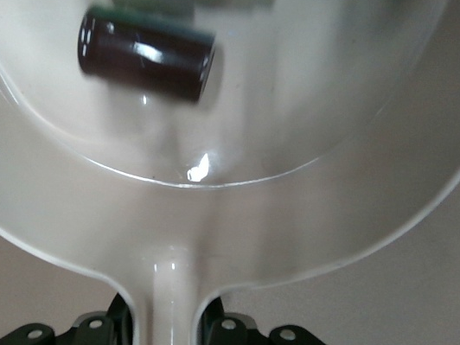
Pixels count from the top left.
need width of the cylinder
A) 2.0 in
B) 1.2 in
B)
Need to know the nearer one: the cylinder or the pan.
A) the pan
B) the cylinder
B)
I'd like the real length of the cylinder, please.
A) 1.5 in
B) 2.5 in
B)
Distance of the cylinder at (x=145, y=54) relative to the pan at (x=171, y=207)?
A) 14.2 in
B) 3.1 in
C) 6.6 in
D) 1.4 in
B)
